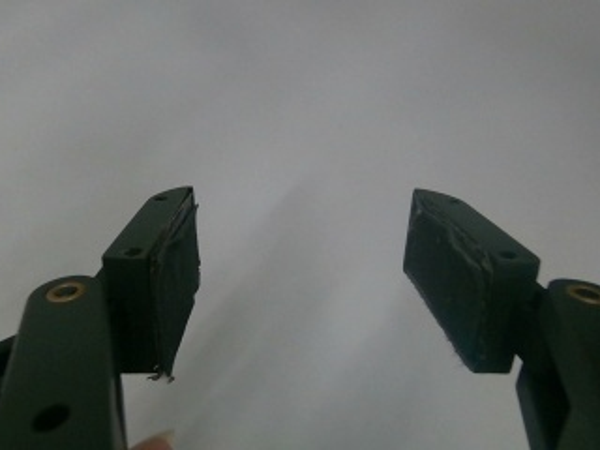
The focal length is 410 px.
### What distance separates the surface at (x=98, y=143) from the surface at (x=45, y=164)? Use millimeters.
21 mm

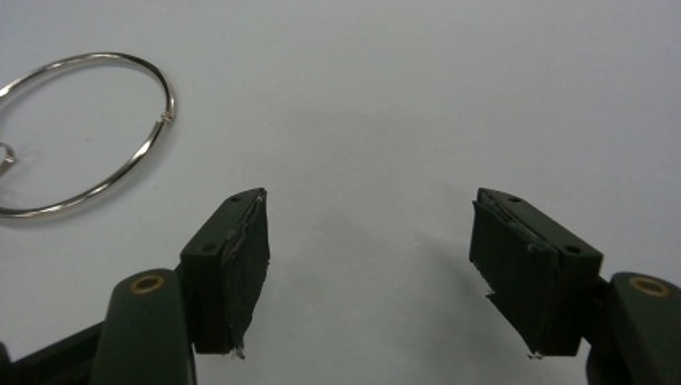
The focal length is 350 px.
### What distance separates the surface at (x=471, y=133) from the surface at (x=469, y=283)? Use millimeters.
62 mm

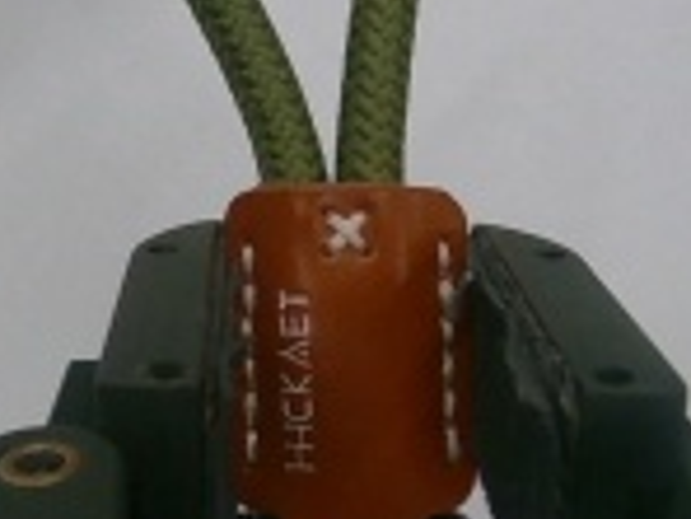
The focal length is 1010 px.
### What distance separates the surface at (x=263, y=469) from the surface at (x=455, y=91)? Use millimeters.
161 mm

